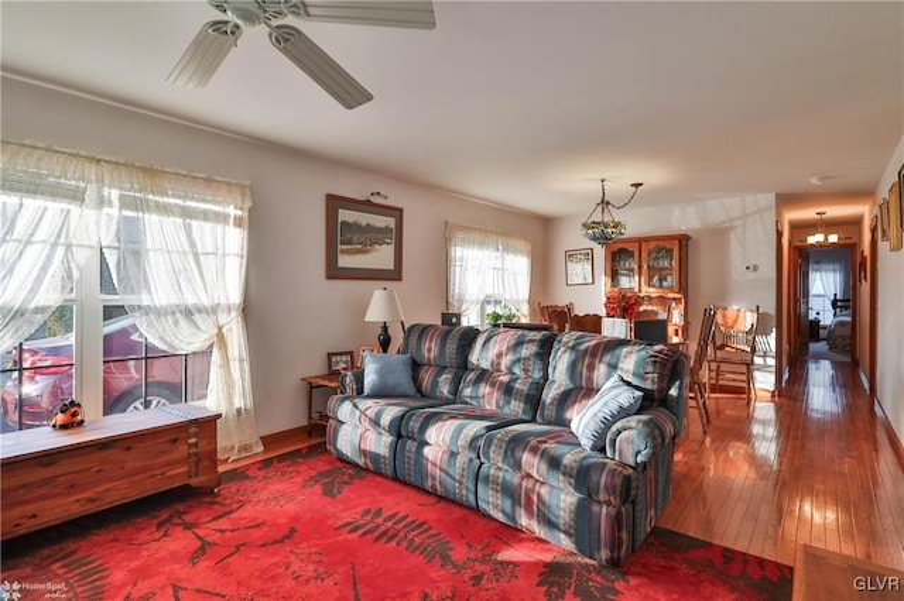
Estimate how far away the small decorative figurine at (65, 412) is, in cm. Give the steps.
Edges: (51, 421), (84, 421)
Physical size: about 18.3 cm
Size in pixels = 84 - 51 = 33 px
Focal length: about 480 px
Depth = focal length * physical size / size in pixels = 480 * 18.3 / 33 = 266.2 cm
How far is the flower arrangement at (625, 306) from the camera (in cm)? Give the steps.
Edges: (604, 304), (642, 304)
Physical size: about 34.4 cm
Size in pixels = 642 - 604 = 38 px
Depth = focal length * physical size / size in pixels = 480 * 34.4 / 38 = 434.5 cm
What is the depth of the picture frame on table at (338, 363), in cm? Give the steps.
Edges: (327, 362), (354, 362)
Physical size: about 24.6 cm
Size in pixels = 354 - 327 = 27 px
Depth = focal length * physical size / size in pixels = 480 * 24.6 / 27 = 437.3 cm
